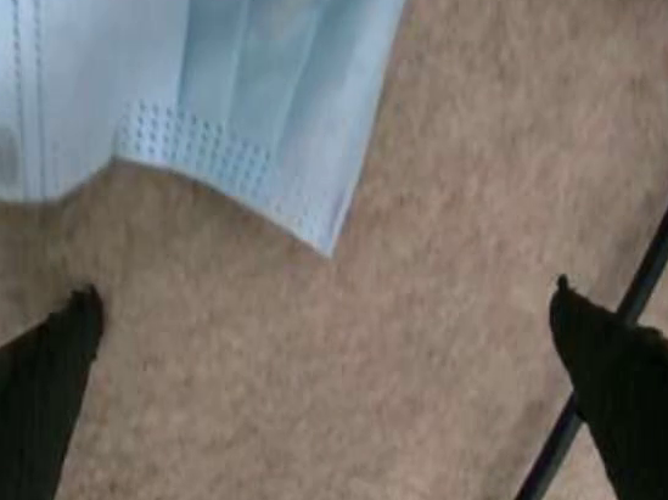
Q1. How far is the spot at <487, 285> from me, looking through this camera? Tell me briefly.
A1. The spot at <487, 285> sits about 0.176 metres away.

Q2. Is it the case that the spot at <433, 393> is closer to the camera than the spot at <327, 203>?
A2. no

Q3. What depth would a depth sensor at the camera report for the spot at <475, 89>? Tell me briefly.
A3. About 0.163 metres from the camera.

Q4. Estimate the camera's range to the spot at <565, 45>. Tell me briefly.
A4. About 0.169 metres.

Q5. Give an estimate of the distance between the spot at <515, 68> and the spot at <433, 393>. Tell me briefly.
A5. Roughly 0.071 metres in a straight line.

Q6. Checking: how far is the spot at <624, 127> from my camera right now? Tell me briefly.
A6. 0.184 metres from the camera.

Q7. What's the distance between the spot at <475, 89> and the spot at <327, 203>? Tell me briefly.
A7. 0.047 metres or so.

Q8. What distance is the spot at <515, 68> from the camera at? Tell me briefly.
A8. Maybe 0.165 metres.

